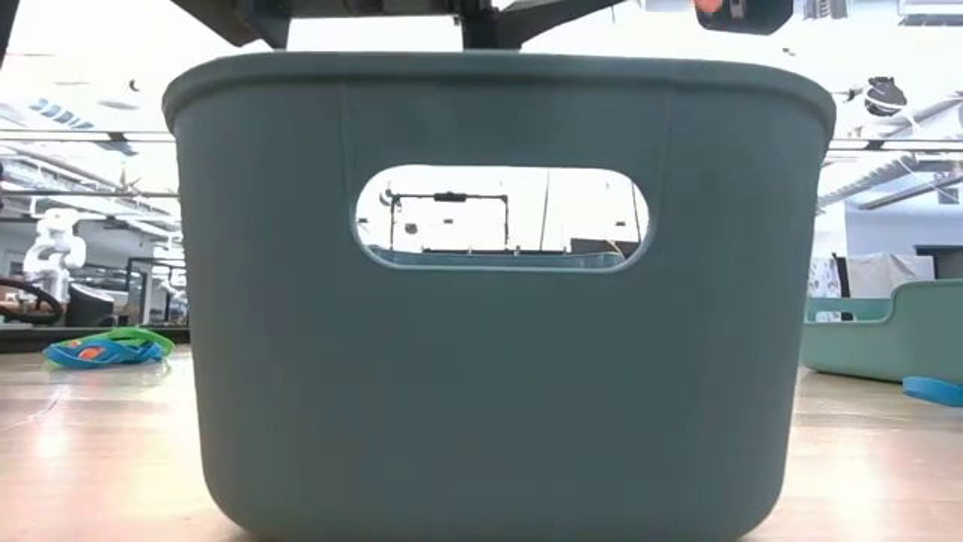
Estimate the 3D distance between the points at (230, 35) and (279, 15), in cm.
5.3
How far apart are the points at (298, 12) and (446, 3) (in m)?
0.096
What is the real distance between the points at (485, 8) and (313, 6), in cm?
9.8
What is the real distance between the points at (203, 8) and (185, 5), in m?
0.010
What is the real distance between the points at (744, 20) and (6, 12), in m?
0.554
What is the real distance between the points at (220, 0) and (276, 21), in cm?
3.7
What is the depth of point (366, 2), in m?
0.265
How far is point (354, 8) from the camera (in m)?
0.279
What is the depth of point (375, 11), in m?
0.267
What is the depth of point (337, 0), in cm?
27.4
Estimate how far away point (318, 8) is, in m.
0.282
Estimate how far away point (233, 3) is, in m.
0.279
